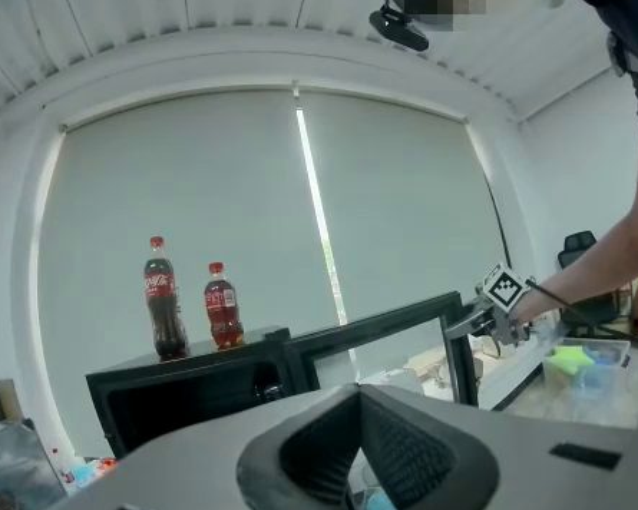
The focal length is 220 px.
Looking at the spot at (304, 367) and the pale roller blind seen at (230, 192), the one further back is the pale roller blind seen at (230, 192).
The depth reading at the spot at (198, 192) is 111.5 centimeters.
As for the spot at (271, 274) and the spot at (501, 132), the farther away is the spot at (501, 132).
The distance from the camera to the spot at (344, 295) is 114.9 centimeters.
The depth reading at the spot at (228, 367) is 31.6 centimeters.
